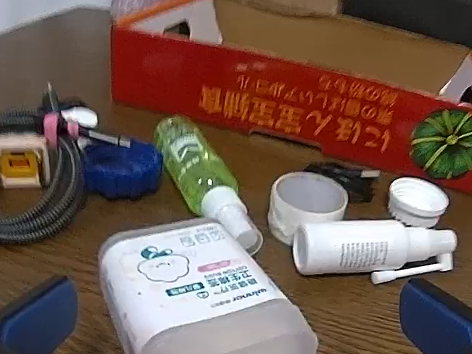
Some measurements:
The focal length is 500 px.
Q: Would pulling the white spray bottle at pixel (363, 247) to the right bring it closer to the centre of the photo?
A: no
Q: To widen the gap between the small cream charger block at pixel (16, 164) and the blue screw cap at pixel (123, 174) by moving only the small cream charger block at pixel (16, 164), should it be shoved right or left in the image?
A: left
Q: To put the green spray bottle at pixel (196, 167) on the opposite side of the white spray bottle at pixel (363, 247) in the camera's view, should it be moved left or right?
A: right
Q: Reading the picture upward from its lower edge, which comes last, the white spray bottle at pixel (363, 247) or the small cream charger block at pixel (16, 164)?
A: the small cream charger block
